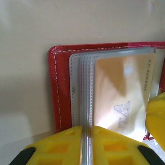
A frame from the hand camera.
### Is the open red card holder @ (59, 89) further left than the gripper is? (Y/N)
Y

### How much up-down offset separates the open red card holder @ (59, 89) from the TCP's approach line in the tool frame in m? Round it. Digits only. Count up as positive.
0.03

